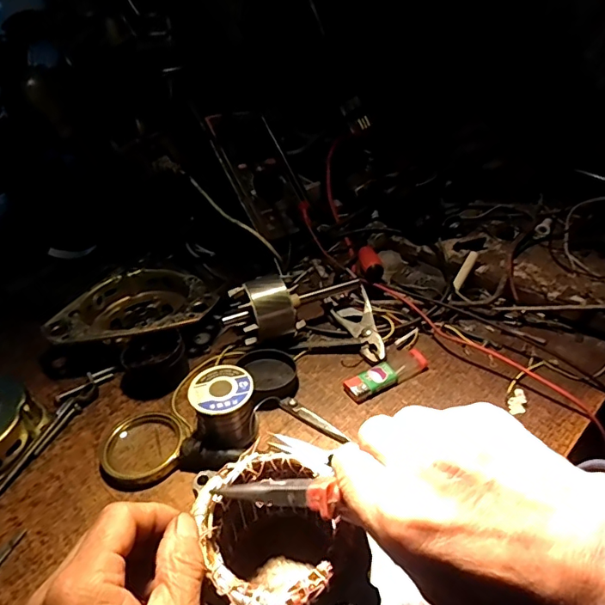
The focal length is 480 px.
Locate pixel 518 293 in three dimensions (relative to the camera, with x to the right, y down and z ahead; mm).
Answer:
(229, -10, 512)

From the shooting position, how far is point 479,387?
44.0cm

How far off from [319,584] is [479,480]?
0.363 ft

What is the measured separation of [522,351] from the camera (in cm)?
47.2

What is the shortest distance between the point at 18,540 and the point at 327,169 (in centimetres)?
57.4

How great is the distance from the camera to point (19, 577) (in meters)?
0.329

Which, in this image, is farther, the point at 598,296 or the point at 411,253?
the point at 411,253

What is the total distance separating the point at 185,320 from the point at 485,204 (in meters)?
0.430

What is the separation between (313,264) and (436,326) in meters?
0.185

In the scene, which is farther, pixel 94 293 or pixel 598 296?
pixel 94 293

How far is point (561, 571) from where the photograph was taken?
179 millimetres

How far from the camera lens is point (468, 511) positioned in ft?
0.617

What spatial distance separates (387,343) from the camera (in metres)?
0.491

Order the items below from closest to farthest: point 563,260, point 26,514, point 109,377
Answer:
point 26,514
point 109,377
point 563,260

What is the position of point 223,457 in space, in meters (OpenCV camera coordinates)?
(-0.063, 0.123, 0.383)

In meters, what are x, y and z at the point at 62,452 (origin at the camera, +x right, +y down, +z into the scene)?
(-0.203, 0.127, 0.408)

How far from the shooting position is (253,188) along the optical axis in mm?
605

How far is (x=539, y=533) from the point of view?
0.604ft

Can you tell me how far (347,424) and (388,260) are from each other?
0.237 meters

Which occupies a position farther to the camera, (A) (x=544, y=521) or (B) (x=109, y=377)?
(B) (x=109, y=377)

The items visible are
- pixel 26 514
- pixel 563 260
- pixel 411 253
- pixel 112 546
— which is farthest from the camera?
pixel 411 253

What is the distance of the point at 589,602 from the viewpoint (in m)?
0.176

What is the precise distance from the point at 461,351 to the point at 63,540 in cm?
37.3
